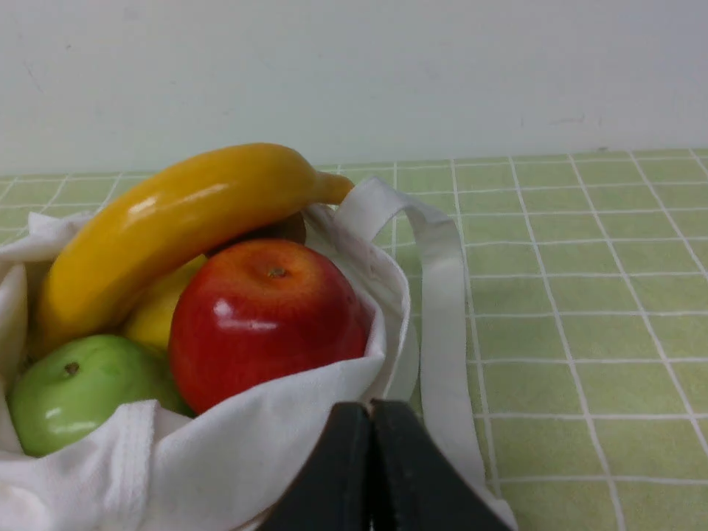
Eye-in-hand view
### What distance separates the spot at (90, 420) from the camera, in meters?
Looks like 0.241 m.

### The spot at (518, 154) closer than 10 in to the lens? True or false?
False.

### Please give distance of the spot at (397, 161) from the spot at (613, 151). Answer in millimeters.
That's roughly 179 mm.

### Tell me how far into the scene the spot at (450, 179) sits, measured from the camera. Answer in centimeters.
Its depth is about 53.1 cm.

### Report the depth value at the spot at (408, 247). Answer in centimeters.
That's 45.6 cm.

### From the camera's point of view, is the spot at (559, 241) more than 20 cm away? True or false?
True.

